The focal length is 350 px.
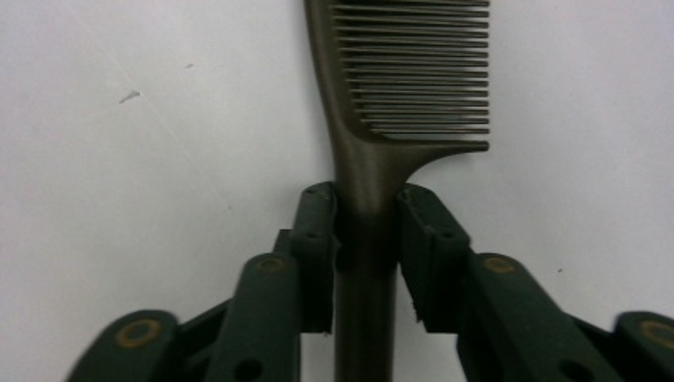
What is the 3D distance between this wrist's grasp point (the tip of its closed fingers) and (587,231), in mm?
76

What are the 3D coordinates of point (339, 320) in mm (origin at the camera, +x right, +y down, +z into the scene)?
(1, 34, 90)

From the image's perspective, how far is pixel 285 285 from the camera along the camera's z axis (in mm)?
61

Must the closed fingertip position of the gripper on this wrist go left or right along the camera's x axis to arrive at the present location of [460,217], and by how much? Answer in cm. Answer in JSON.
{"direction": "right", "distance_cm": 3.1}

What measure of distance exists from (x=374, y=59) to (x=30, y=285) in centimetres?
12.2

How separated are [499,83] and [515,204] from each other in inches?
1.52

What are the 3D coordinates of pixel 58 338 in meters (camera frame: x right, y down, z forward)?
(-0.089, 0.047, 0.110)

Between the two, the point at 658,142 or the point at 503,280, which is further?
the point at 658,142

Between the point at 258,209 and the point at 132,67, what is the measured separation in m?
0.05

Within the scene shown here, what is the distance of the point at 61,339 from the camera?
4.34 inches

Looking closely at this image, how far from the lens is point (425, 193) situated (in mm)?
88

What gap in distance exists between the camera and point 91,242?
10.5 cm

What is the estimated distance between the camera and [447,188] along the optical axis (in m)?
0.11

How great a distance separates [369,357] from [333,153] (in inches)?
2.15

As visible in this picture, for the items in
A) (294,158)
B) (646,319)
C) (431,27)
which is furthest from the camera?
(294,158)

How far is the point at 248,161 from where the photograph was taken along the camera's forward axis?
0.10 m

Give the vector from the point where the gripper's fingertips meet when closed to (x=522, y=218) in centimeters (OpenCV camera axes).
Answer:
(5.2, 0.3, 0.1)

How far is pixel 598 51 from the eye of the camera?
10.4 cm

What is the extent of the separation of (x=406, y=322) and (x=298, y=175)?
61 millimetres

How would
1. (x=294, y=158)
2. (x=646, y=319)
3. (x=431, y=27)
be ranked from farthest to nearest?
1. (x=294, y=158)
2. (x=431, y=27)
3. (x=646, y=319)

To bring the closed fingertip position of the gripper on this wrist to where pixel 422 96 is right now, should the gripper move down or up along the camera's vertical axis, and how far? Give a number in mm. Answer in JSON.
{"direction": "up", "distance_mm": 29}

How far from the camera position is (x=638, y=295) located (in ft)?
0.40

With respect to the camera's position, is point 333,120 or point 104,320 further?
point 104,320

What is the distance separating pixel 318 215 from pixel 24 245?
0.09m

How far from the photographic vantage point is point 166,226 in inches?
4.15

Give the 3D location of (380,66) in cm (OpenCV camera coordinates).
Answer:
(1.0, -2.9, 8.2)

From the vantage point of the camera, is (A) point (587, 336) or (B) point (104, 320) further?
(B) point (104, 320)
